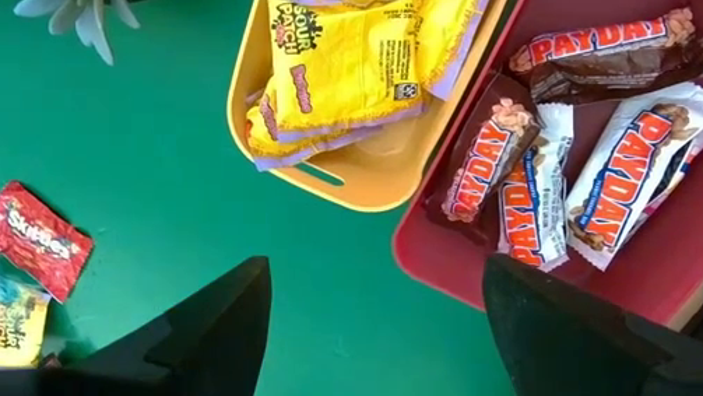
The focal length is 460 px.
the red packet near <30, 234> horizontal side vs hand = left
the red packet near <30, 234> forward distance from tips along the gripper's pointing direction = 23.5 cm
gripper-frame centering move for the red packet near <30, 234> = left 25.3 cm, down 9.3 cm
